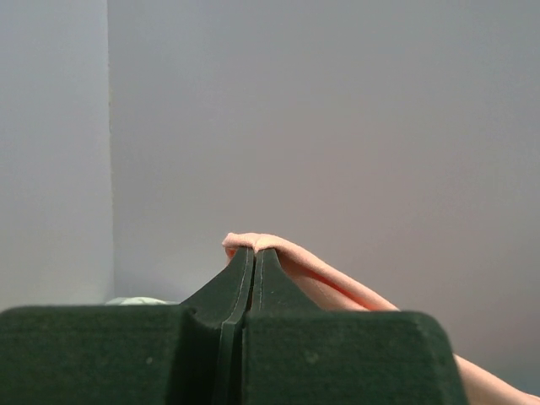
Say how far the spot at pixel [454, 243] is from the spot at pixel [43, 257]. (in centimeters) approximately 78.9 cm
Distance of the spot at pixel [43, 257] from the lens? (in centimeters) approximately 51.1 cm
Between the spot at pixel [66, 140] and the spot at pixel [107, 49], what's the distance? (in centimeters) approximately 19.3 cm
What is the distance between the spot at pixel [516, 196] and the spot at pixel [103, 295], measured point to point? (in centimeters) approximately 93.2 cm
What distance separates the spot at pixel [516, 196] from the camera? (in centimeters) approximately 67.1 cm
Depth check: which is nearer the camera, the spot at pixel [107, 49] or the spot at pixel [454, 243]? the spot at pixel [107, 49]
